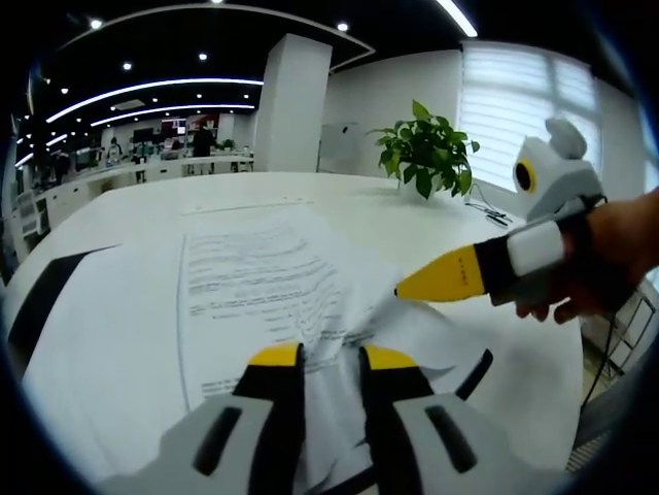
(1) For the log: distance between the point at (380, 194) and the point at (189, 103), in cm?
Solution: ~686.1 centimeters.
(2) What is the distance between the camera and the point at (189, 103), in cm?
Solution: ~424.1 centimeters.
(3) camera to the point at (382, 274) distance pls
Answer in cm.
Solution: ~19.9 centimeters.
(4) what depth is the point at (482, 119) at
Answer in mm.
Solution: ~1563 millimeters.
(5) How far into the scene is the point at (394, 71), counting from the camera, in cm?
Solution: ~226.3 centimeters.
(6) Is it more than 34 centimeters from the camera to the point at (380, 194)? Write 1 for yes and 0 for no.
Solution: 1
